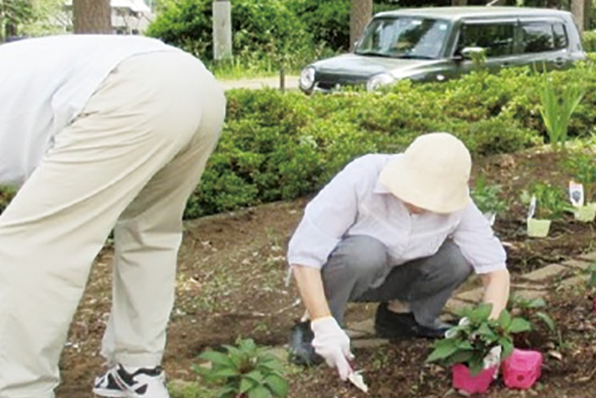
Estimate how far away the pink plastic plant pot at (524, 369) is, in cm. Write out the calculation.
Endpoints: (501, 369), (541, 369)
Real span ~ 12.6 cm
Span in the image = 541 - 501 = 40 px
Focal length ~ 1070 px
Distance from the camera = focal length * real span / span in the image = 1070 * 12.6 / 40 = 337.1 cm
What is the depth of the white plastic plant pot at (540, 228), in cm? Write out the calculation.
Endpoints: (526, 228), (550, 228)
Real span ~ 12.0 cm
Span in the image = 550 - 526 = 24 px
Distance from the camera = focal length * real span / span in the image = 1070 * 12.0 / 24 = 535.0 cm
